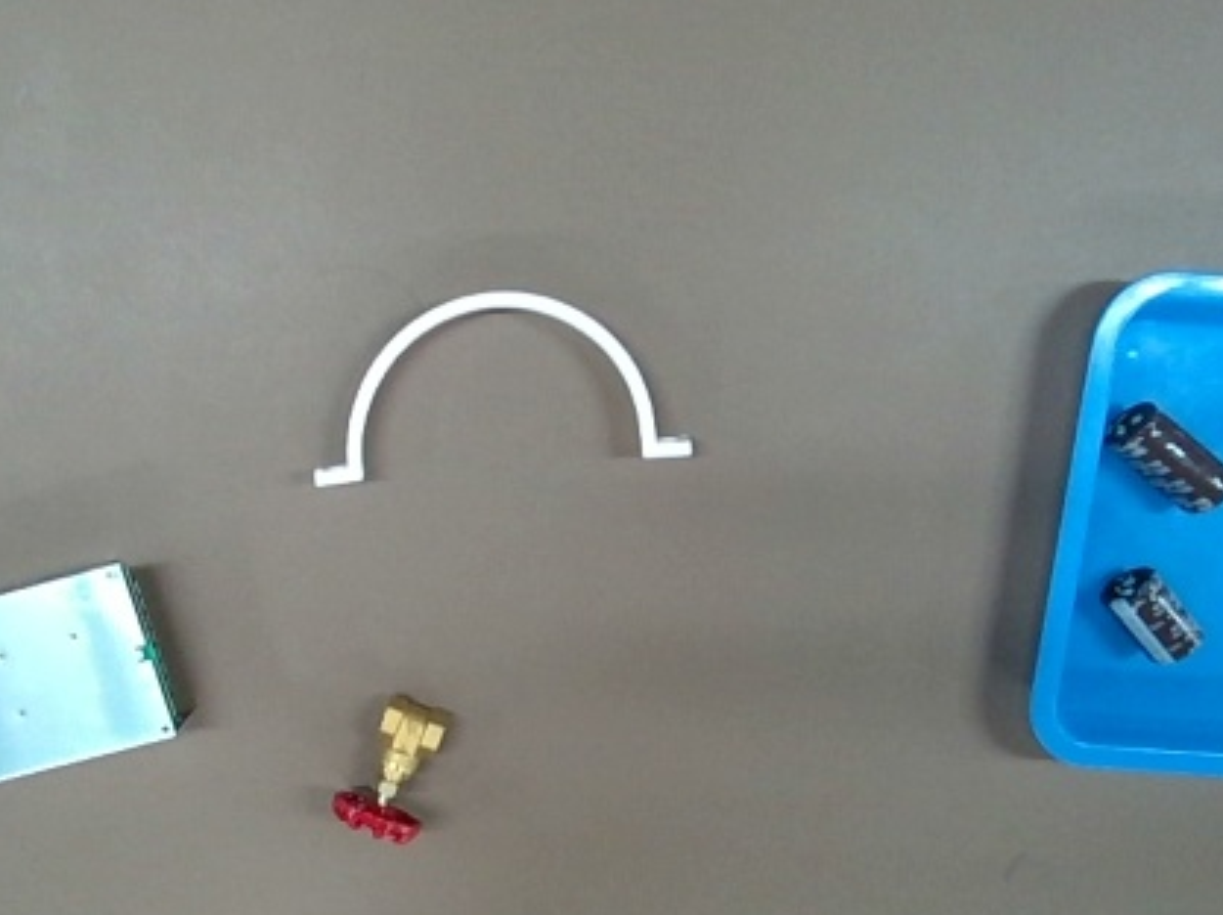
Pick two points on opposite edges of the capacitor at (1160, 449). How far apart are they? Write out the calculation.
Real size ≈ 6.9 cm
Edge pixels: (1121, 415), (1222, 504)
Size in pixels = √((1222 − 1121)² + (504 − 415)²) = 135 px
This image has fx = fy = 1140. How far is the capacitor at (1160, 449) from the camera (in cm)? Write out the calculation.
Distance from the camera = focal length × real size / size in pixels = 1140 × 6.9 / 135 = 58.3 cm
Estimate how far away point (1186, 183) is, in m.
0.587
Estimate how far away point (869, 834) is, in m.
0.659
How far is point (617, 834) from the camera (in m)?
0.661
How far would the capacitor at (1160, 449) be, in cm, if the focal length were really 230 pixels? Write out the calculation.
Distance from the camera = focal length × real size / size in pixels = 230 × 6.9 / 135 = 11.8 cm
